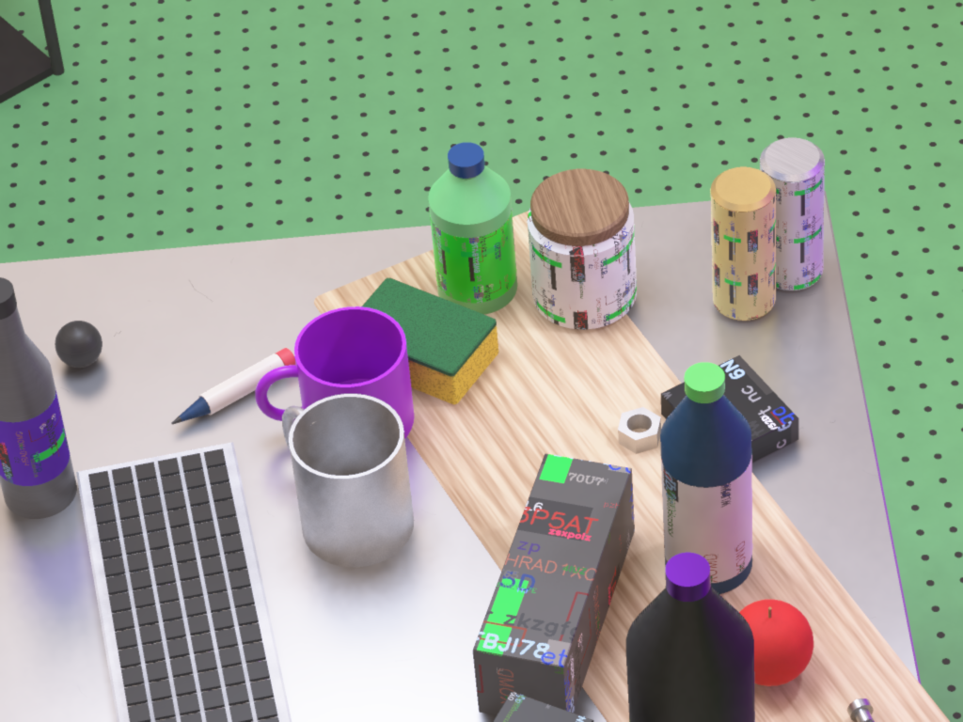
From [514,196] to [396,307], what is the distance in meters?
1.072

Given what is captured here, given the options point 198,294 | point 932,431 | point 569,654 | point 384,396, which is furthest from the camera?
point 932,431

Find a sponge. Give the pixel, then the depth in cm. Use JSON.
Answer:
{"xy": [438, 338], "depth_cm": 284.5}

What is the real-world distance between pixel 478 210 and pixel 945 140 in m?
1.239

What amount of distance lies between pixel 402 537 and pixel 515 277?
11.73 inches

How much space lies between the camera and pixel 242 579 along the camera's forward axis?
2.707 meters

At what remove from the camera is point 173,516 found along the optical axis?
9.049 ft

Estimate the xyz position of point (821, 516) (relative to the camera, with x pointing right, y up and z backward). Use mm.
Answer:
(270, -124, -2738)

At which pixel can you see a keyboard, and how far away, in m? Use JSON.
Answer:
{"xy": [181, 590], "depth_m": 2.703}

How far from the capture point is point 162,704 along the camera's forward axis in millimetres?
2625

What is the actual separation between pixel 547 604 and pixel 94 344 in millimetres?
512

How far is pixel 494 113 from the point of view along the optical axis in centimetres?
403.0

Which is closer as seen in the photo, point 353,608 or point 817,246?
point 353,608

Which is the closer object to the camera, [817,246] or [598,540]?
[598,540]

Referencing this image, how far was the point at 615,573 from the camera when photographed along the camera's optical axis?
268.9 centimetres

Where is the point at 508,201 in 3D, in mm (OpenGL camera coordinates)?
(22, 132, -2856)

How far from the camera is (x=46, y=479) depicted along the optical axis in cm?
275.9

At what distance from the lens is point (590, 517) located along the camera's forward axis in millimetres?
2651

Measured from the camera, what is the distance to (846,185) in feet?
12.822
